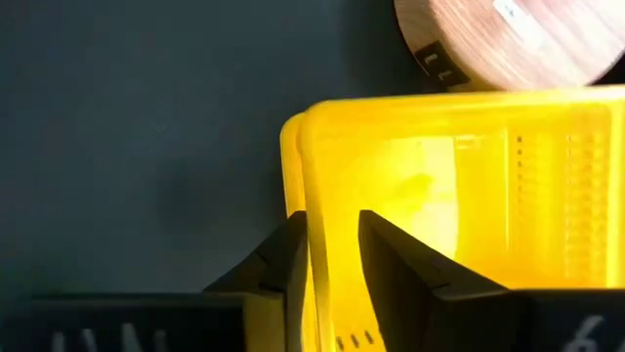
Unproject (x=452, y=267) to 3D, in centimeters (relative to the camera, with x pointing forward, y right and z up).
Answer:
(6.9, 3.1, -2.0)

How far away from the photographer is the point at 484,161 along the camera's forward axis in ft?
0.539

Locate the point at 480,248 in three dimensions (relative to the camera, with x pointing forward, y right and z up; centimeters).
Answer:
(17.1, 9.1, -3.9)

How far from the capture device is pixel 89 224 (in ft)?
0.541

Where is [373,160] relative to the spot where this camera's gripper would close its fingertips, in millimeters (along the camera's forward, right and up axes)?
(40, 18, 26)

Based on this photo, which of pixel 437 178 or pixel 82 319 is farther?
pixel 437 178

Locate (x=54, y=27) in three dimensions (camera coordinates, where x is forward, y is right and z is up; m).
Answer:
(0.153, -0.125, 0.071)

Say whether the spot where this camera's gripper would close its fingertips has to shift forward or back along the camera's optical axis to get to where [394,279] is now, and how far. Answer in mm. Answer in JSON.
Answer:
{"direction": "back", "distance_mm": 32}

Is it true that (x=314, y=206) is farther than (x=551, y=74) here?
No

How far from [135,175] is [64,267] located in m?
0.061

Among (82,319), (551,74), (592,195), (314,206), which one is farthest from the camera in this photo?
(551,74)

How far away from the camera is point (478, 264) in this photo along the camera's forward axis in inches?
6.76

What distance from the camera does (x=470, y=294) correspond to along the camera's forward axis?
0.191 ft

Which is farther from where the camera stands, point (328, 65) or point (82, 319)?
point (328, 65)

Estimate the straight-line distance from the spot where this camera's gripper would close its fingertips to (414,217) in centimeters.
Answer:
6.6

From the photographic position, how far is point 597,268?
0.492 feet

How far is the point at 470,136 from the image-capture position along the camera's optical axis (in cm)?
16.0

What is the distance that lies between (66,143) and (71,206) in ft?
0.106

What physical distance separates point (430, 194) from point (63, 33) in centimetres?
19.7

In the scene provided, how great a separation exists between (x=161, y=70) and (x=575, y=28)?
0.221m

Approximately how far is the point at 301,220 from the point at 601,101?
0.136 metres

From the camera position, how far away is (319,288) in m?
0.098

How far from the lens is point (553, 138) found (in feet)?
0.496

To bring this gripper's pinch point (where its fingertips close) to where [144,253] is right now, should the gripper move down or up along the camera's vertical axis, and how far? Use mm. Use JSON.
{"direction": "down", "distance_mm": 24}

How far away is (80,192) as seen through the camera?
6.38 inches

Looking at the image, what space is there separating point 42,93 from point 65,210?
5.9 centimetres

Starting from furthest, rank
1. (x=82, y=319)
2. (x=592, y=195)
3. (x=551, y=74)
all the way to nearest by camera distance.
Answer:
(x=551, y=74) → (x=592, y=195) → (x=82, y=319)
